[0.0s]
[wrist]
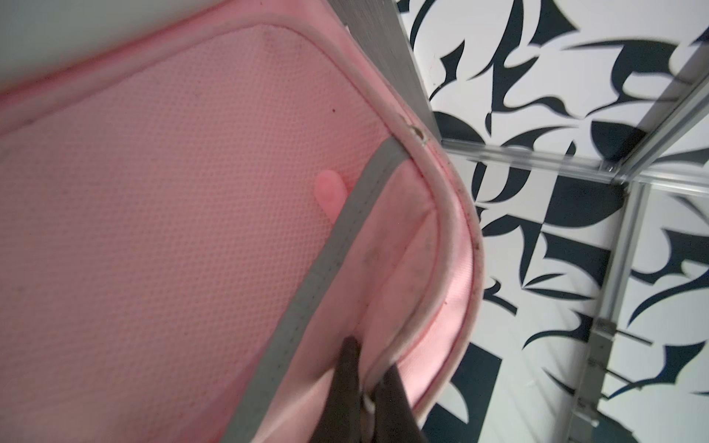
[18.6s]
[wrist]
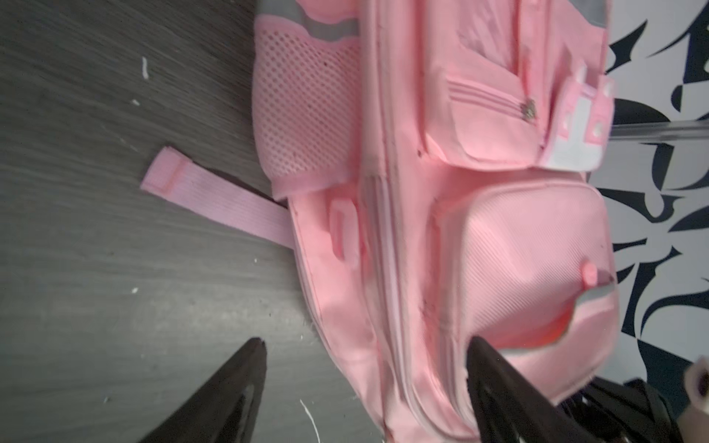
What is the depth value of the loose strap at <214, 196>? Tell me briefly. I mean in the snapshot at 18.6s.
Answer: Roughly 0.162 m from the viewpoint.
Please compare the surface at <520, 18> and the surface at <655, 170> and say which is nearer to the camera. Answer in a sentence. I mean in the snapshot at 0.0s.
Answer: Pretty sure it's the surface at <520, 18>.
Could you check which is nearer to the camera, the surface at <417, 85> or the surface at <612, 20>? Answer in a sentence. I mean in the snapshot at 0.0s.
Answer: The surface at <612, 20> is closer.
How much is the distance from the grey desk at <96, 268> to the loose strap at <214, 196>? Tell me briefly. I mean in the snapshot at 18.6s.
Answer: Somewhere around 0.068 m.
